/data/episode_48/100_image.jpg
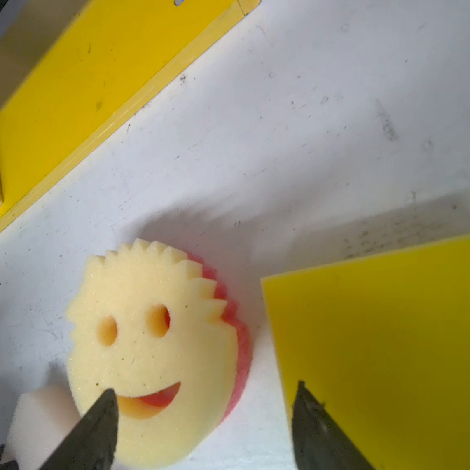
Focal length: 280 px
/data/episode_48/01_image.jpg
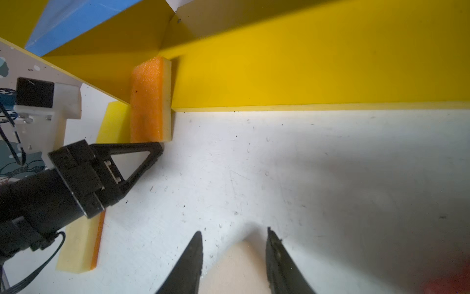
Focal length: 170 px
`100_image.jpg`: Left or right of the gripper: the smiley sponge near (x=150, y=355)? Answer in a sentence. Aligning the TCP with the smiley sponge near (x=150, y=355) requires a shift to the left.
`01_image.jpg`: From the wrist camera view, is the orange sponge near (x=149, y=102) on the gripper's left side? Yep.
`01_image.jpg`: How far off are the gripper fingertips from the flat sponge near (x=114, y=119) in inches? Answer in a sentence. Measured from the fingertips, the flat sponge near (x=114, y=119) is 11.7 inches away.
